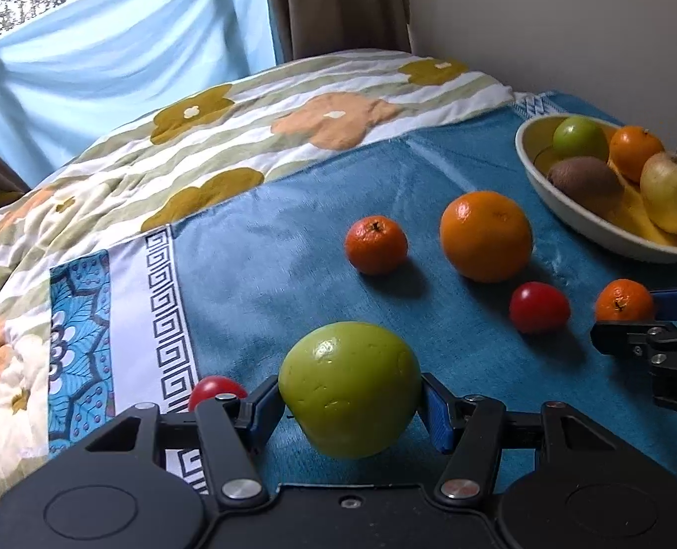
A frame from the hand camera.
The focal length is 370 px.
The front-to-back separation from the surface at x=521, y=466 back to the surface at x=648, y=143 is 3.6 inches.
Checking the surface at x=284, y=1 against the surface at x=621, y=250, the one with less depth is the surface at x=621, y=250.
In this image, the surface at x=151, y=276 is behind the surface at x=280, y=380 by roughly 5.3 inches.
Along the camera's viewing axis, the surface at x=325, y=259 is 9.8 inches out.
